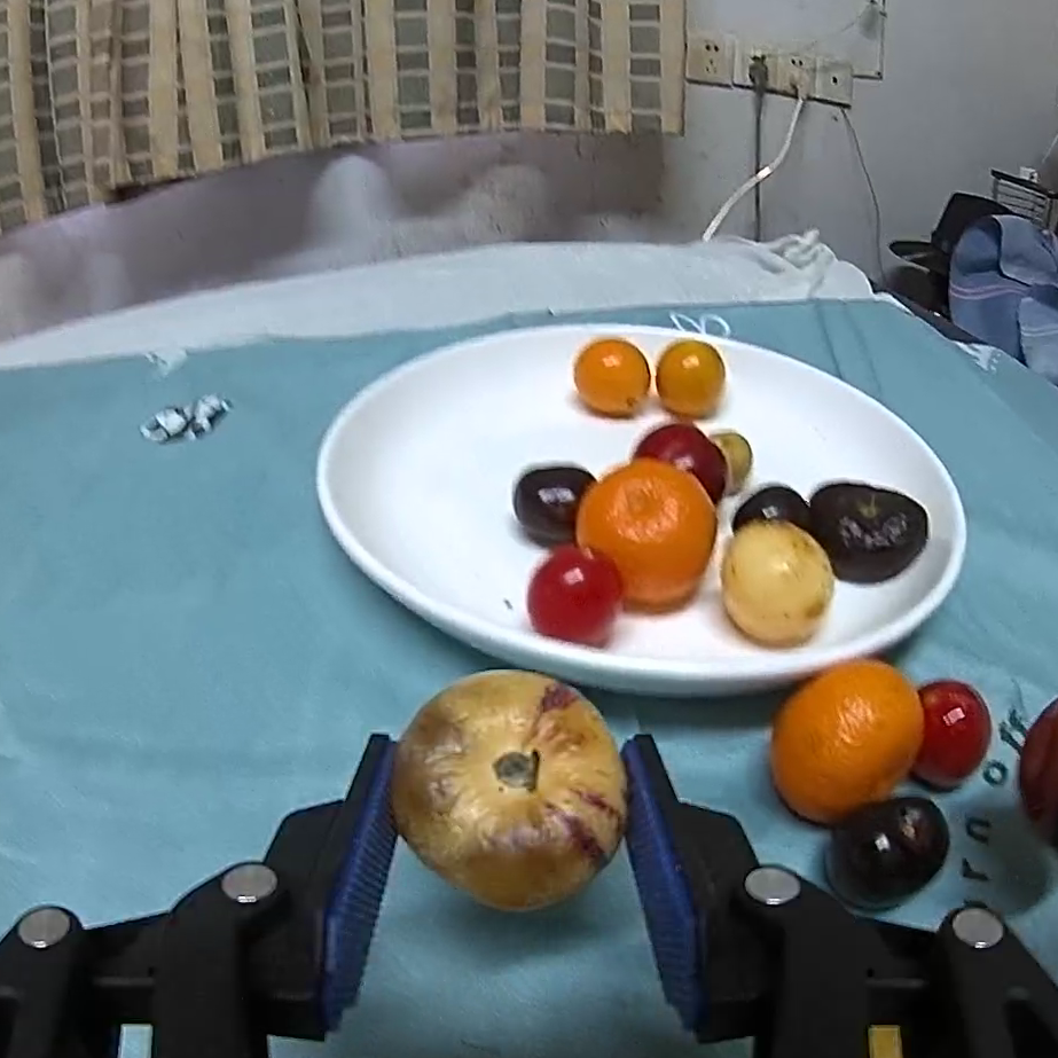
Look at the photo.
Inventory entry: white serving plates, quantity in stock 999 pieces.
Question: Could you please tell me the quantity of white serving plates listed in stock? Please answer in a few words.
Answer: 999 pieces

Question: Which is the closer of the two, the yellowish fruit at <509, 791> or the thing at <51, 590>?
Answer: the yellowish fruit

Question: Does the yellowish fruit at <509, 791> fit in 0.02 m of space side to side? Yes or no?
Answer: no

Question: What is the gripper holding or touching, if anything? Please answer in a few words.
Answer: A round yellowish fruit with purple streaks

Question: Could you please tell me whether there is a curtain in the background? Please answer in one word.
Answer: Yes

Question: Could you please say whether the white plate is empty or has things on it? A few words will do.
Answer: It has things on it

